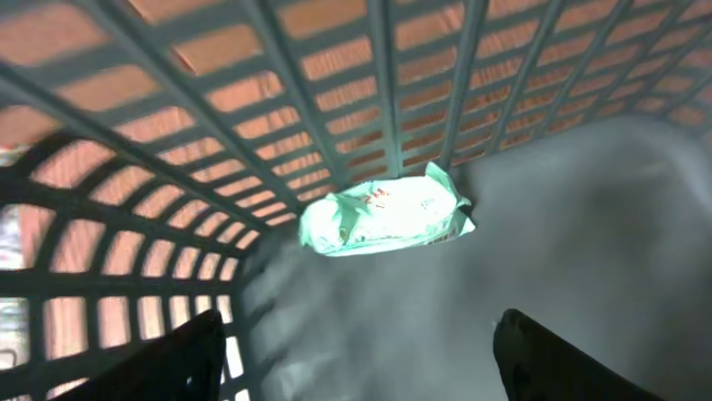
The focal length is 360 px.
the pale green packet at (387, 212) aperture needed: 4.9cm
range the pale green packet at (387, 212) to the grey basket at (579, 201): 14.6cm
